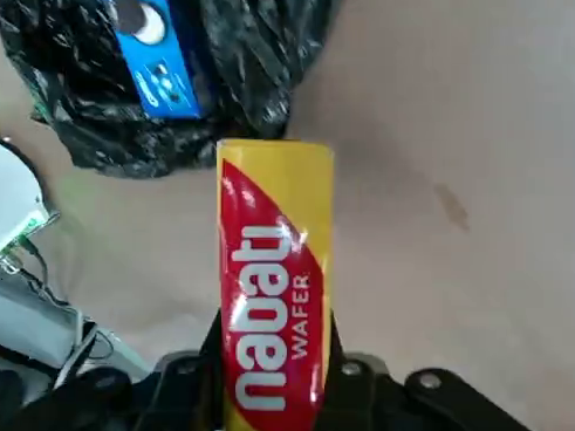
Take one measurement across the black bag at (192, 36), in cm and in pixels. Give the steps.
Real span ~ 31.0 cm
Endpoints: (1, 36), (326, 36)
Span in the image = 326 - 1 = 325 px
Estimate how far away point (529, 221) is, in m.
0.53
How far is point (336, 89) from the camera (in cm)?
46.7
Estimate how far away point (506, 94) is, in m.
0.44
